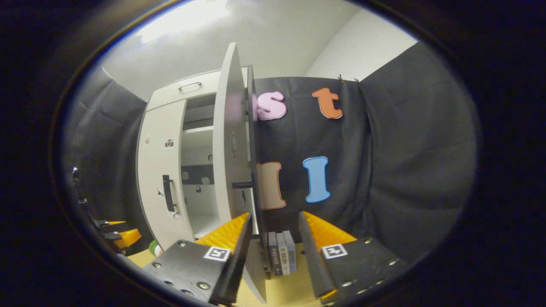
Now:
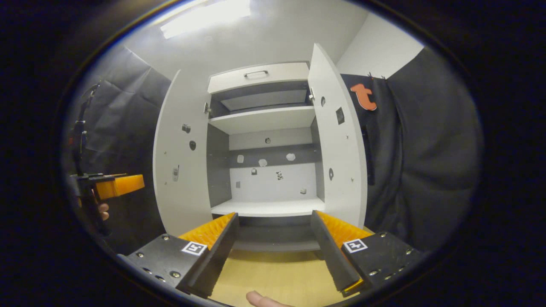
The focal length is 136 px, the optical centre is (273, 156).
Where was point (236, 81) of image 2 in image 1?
[173, 95]
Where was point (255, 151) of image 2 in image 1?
[198, 168]
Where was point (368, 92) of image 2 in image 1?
[334, 97]
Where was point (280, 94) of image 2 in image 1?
hidden
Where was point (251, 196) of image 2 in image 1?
[198, 214]
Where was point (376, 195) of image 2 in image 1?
[338, 214]
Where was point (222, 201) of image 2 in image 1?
hidden
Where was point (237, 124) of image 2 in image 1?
hidden
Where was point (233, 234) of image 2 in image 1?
on the gripper
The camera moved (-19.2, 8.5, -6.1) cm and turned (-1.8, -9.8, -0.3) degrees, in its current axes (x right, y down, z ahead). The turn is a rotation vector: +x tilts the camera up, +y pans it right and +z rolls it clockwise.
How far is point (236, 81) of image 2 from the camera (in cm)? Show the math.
Same point in image 1: (173, 95)
Lens distortion: too large to triangulate
Depth by eye ≈ 51.9 cm
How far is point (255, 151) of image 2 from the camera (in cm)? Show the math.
Same point in image 1: (198, 168)
Lens distortion: too large to triangulate
Depth by eye ≈ 81.6 cm
